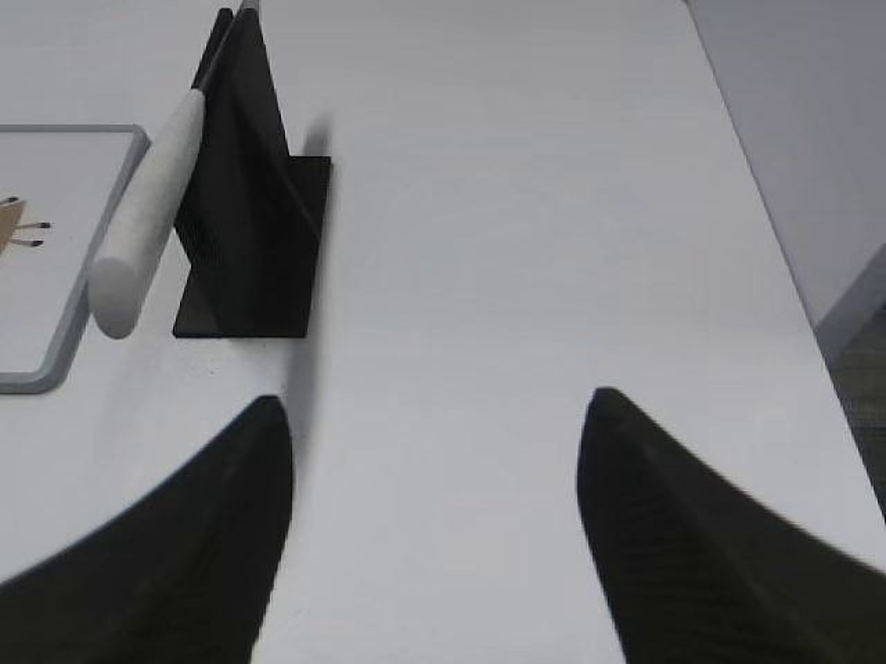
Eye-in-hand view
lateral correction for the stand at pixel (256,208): left
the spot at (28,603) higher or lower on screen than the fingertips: lower
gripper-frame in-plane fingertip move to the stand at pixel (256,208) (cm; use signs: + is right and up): -10.0, -3.7
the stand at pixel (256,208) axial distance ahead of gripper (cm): 28.5
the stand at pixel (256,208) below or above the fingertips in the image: above
